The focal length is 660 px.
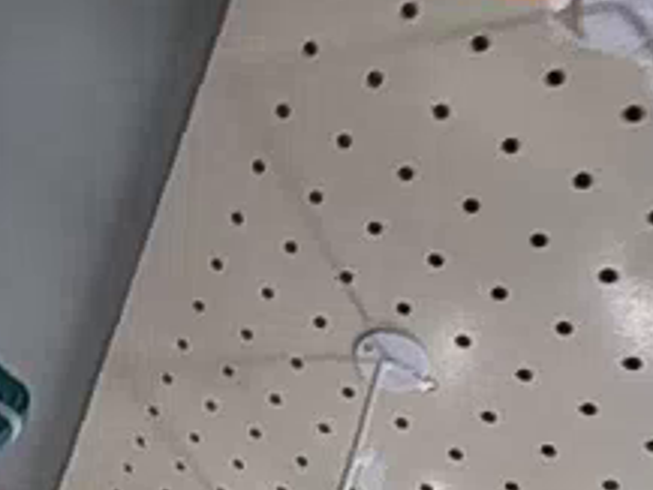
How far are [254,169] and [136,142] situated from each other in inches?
3.12

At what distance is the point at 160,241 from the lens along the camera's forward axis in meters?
0.32

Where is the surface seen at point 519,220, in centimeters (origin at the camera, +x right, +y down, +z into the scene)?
(7.4, -1.0, 27.4)

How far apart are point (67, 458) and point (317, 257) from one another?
0.29 meters

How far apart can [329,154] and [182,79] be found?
87mm

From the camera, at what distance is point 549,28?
0.24m

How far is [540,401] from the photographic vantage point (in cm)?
30.9

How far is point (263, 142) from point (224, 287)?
8.1cm

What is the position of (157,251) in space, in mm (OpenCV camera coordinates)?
(-87, 3, 327)

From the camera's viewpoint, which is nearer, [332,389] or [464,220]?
[464,220]

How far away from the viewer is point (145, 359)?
14.26 inches

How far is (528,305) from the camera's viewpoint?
28.9cm

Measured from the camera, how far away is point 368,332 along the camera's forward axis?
315 millimetres

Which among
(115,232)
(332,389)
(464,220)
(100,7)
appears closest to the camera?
(464,220)

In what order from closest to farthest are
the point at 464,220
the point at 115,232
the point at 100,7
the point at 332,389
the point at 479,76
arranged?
the point at 479,76 < the point at 464,220 < the point at 100,7 < the point at 332,389 < the point at 115,232

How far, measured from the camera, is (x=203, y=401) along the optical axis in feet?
1.19

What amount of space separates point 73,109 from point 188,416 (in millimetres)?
185

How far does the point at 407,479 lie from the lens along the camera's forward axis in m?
0.35

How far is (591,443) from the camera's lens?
31.1cm

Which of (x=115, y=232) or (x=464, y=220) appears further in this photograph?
(x=115, y=232)

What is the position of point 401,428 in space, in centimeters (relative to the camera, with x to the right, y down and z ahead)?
(3.5, 8.9, 33.5)

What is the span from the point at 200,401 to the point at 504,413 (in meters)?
0.16

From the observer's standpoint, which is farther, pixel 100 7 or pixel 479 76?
pixel 100 7
